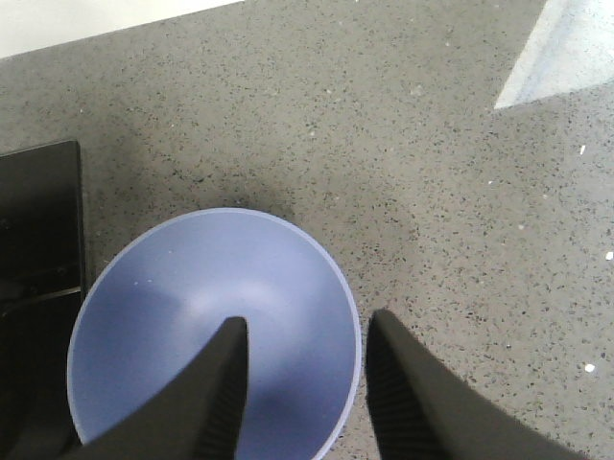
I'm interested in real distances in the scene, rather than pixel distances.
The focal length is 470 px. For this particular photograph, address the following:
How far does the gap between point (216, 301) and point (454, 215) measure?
0.177 meters

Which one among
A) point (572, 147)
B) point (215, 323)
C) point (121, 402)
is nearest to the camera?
point (121, 402)

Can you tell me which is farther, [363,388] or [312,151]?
[312,151]

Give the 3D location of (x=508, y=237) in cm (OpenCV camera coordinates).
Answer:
(13.7, 1.2, 32.6)

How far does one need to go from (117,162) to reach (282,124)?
0.135m

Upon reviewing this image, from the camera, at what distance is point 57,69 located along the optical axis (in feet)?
1.377

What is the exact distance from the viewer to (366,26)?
1.351 feet

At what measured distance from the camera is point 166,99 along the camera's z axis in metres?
0.398

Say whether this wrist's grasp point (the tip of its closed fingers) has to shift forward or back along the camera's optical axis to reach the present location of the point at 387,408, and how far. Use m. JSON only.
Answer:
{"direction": "back", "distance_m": 0.018}

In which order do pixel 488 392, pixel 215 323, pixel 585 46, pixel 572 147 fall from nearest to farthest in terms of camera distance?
1. pixel 488 392
2. pixel 215 323
3. pixel 572 147
4. pixel 585 46

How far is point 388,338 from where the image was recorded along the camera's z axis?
0.320 ft

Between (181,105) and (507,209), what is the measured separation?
26.9cm

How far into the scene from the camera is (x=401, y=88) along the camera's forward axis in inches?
15.07

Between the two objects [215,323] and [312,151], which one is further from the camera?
[312,151]

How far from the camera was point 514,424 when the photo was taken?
69mm

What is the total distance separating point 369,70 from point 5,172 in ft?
0.999

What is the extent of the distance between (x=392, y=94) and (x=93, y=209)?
9.91 inches

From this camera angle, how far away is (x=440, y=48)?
39.5 cm

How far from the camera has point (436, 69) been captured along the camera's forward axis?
387 mm

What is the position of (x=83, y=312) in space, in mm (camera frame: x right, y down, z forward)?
(-121, 50, 252)

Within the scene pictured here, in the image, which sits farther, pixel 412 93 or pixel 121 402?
pixel 412 93

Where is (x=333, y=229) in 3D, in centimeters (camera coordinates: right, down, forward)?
(1.6, 0.7, 33.9)

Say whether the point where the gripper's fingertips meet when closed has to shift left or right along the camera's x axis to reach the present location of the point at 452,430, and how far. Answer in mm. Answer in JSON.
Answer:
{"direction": "right", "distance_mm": 19}

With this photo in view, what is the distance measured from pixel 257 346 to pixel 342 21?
28.7 centimetres

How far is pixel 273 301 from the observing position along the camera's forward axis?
12.33 inches

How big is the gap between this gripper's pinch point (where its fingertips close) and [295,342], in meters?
0.190

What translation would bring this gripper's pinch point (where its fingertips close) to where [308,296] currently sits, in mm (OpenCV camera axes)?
(-2, 16, 173)
